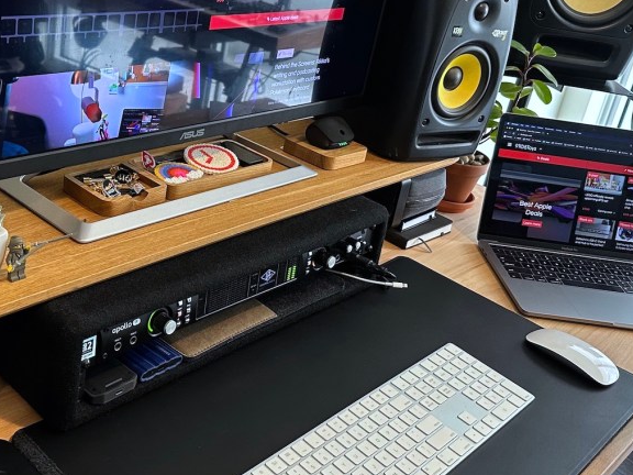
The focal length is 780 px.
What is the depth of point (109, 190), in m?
0.958
